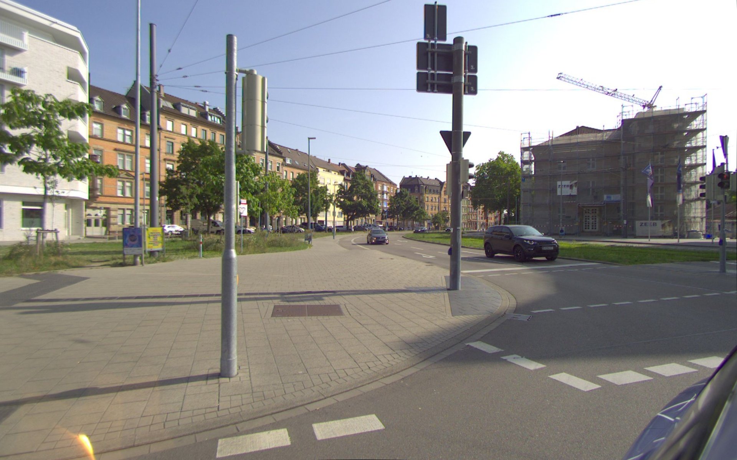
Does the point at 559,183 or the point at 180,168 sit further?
the point at 559,183

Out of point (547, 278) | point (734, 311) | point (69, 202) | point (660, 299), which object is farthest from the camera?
point (69, 202)

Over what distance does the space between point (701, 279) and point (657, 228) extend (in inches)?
1588

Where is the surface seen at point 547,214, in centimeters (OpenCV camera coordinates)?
(2651, -161, 5498)

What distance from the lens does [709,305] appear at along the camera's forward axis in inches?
289

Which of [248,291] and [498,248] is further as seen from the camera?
[498,248]

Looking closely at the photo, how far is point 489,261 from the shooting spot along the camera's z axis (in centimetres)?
1732

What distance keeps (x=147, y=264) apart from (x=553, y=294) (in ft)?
41.2

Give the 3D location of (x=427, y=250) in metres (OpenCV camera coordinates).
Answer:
(4.22, 1.60, 25.21)

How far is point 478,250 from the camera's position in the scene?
24.0 m

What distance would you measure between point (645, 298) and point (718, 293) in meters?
2.00

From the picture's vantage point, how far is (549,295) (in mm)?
8860

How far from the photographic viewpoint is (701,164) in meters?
46.7

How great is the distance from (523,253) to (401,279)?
362 inches

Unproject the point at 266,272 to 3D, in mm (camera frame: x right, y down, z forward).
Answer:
(-2946, 1369, 11613)

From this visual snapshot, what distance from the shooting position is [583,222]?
52.8 meters

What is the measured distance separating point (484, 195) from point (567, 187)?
87.8ft

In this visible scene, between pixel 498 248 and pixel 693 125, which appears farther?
pixel 693 125

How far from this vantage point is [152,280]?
969 centimetres

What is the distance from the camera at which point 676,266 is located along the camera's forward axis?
1362 cm

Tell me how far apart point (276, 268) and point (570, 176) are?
172 ft

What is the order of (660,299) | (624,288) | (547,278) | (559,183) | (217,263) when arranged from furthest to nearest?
(559,183) → (217,263) → (547,278) → (624,288) → (660,299)

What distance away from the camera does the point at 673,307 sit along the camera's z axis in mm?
7291
